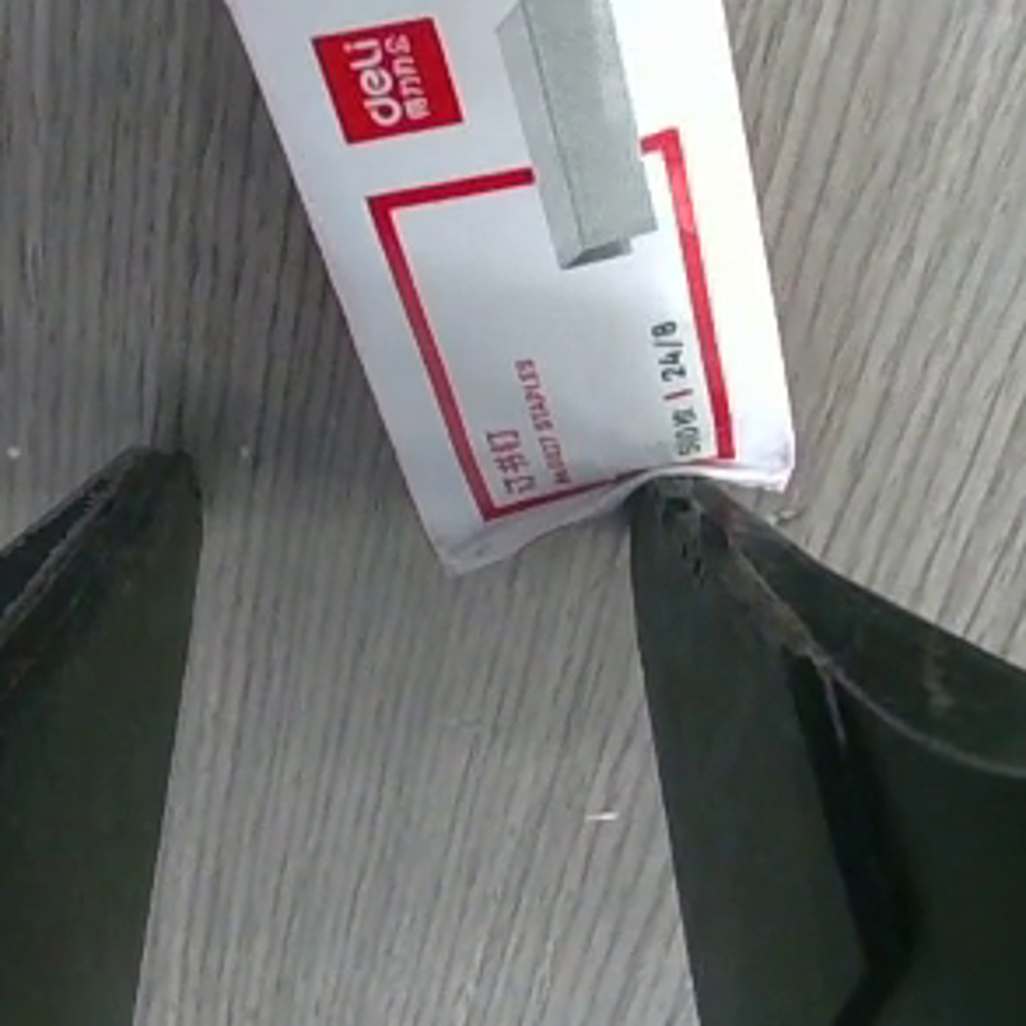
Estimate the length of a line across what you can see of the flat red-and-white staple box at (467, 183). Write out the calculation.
Real span ≈ 3.8 cm
Edges: (310, 224), (740, 112)
Apparent span = √((740 − 310)² + (224 − 112)²) = 444 px
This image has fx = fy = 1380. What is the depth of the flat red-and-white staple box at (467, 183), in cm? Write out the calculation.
Distance from the camera = focal length × real span ÷ apparent span = 1380 × 3.8 ÷ 444 = 11.8 cm
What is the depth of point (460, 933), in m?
0.182
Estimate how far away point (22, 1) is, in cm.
13.1
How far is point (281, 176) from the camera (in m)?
0.138
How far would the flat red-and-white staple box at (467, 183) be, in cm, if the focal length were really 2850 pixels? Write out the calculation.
Distance from the camera = focal length × real span ÷ apparent span = 2850 × 3.8 ÷ 444 = 24.4 cm
